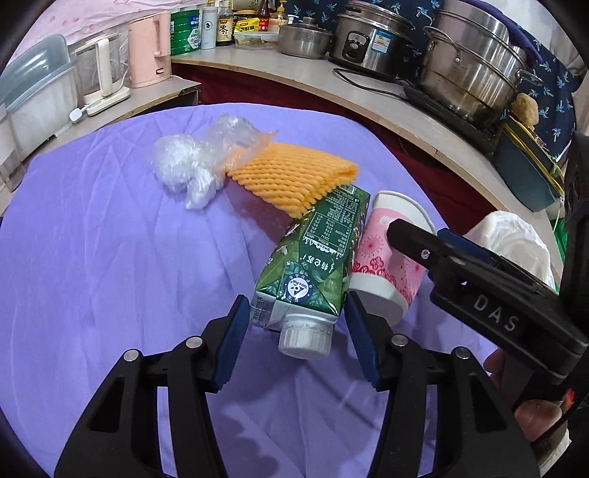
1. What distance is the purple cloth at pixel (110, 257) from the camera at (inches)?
Around 5.7 inches
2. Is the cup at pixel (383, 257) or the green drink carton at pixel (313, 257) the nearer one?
The green drink carton
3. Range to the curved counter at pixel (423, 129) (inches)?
Around 13.8 inches
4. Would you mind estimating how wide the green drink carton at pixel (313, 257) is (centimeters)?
Around 4.3 centimeters
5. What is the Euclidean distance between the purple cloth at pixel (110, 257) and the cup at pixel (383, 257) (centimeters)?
Around 21.4 centimeters
